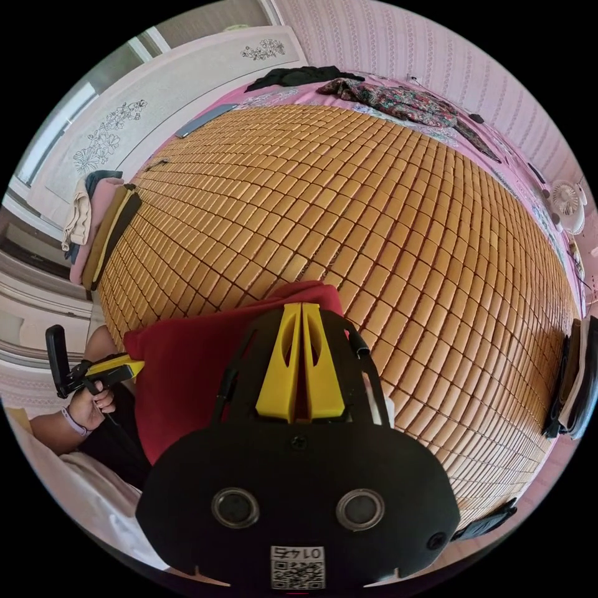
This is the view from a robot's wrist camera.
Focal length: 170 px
> So how far away from us is the mat seen at column 374, row 218 in this picture? Use a full sentence.
The mat seen at column 374, row 218 appears at a camera distance of 22.2cm.
> I wonder if the surface at column 436, row 205 is further away from the camera than the surface at column 397, row 382. Write 1 for yes and 0 for no.
1
> Report the depth value at the surface at column 438, row 360. Use a full sentence.
The camera is separated from the surface at column 438, row 360 by 17.3cm.
> closer one? the surface at column 396, row 204 / the surface at column 159, row 193
Use a full sentence.
Of the surface at column 396, row 204 and the surface at column 159, row 193, the lower depth value goes to the surface at column 396, row 204.
> what is distance of the surface at column 383, row 161 to the camera
Use a full sentence.
The photo places the surface at column 383, row 161 at a depth of 24.1cm.
> I'd like the distance from the camera to the surface at column 428, row 208. Use a full sentence.
In camera coordinates, the surface at column 428, row 208 has a depth of 21.0cm.
> Estimate how far the surface at column 397, row 382 lies from the mat seen at column 374, row 218 in the physical scene. Use a full sentence.
From the mat seen at column 374, row 218 to the surface at column 397, row 382 it is 22.3cm.
